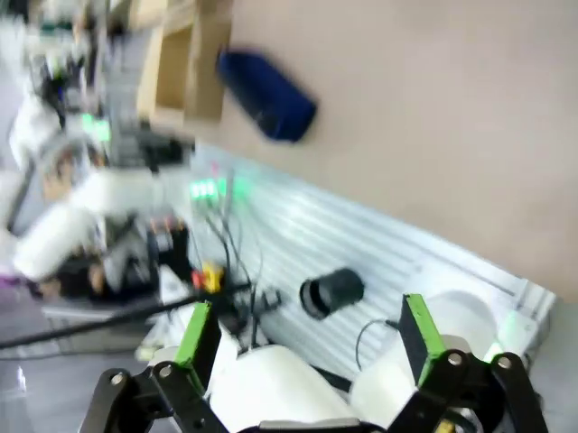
Depth-wise, how much farther is the surface at column 351, row 365 than the surface at column 467, row 57? (in inches) Don't use digits.
=> fifteen inches
distance camera the surface at column 8, row 251
(in inches) Don't use digits.
=> twenty-three inches
For this image, determine the depth of the surface at column 381, row 232. (in inches) Don't use digits.
=> twenty-three inches
